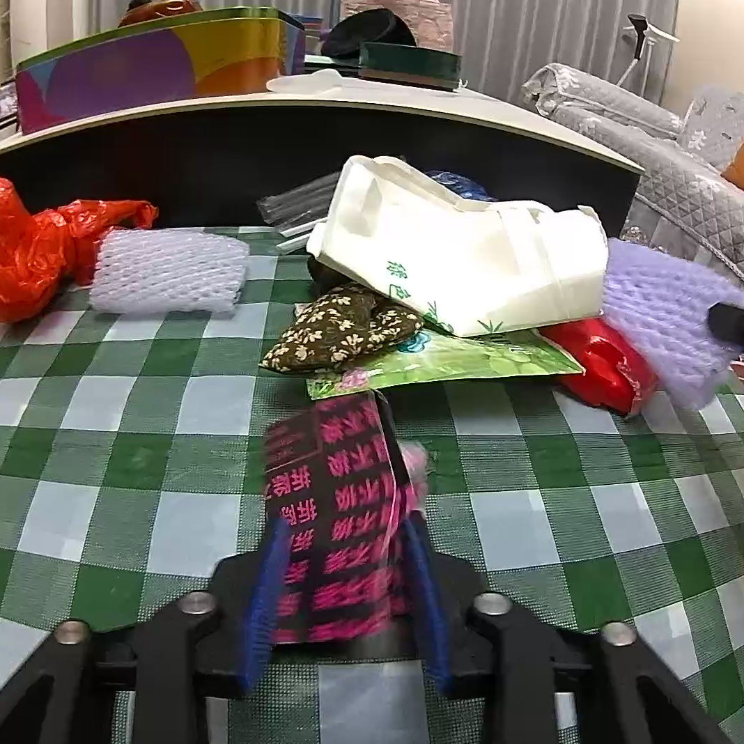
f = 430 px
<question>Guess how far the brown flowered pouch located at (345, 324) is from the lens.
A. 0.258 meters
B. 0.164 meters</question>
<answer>B</answer>
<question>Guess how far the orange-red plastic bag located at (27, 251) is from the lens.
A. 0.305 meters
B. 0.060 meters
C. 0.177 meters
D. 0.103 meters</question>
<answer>C</answer>
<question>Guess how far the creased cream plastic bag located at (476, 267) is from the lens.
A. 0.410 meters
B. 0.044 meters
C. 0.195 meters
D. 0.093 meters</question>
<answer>C</answer>
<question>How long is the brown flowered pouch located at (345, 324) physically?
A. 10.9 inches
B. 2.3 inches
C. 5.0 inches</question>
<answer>B</answer>
